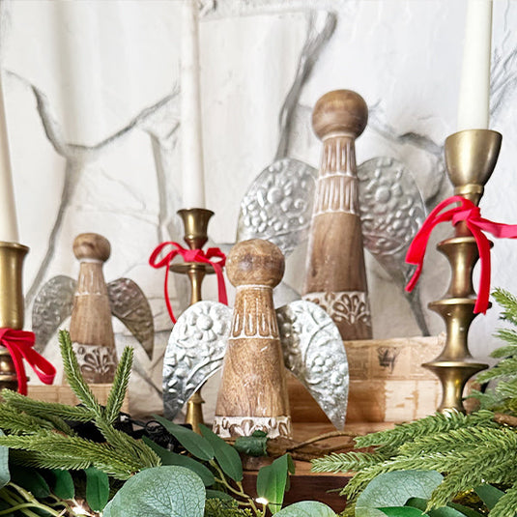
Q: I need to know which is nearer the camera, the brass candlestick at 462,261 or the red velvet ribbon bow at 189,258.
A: The brass candlestick is in front.
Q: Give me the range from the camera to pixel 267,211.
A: The camera is 32.9 in from pixel 267,211.
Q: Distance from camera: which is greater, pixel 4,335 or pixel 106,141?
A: Pixel 106,141 lies farther out.
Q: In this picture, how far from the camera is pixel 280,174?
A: The depth is 33.0 in.
